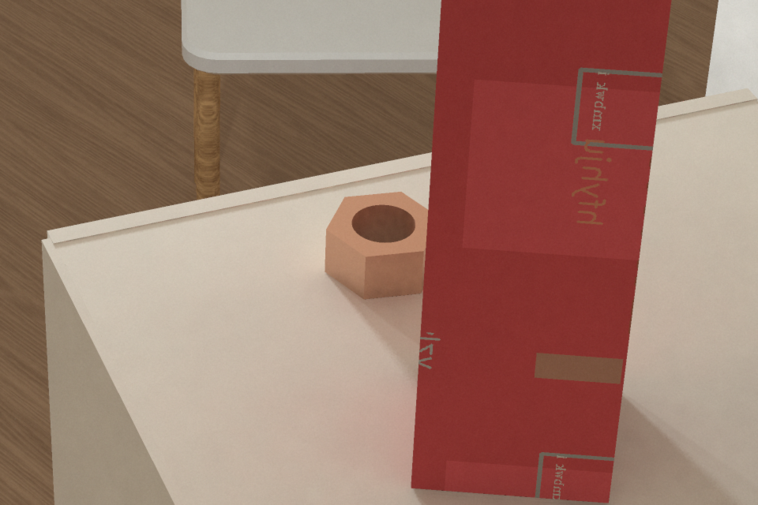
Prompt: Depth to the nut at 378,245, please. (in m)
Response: 0.969 m

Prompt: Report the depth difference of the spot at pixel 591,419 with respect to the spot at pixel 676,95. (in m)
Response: -2.903 m

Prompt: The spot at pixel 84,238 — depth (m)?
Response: 0.999 m

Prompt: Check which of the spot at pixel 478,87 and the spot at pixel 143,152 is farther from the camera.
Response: the spot at pixel 143,152

